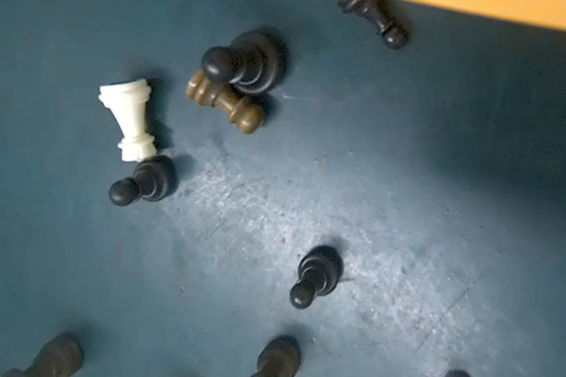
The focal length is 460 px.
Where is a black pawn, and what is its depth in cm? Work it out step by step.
Position in the image: (321, 264)
Edges: (308, 306), (327, 246)
Apparent size = √((327 − 308)² + (306 − 246)²) = 63 px
Real size ≈ 2.3 cm
Depth = focal length × real size ÷ apparent size = 460 × 2.3 ÷ 63 = 16.8 cm
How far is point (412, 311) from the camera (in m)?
0.175
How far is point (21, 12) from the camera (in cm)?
19.9
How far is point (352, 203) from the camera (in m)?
0.175
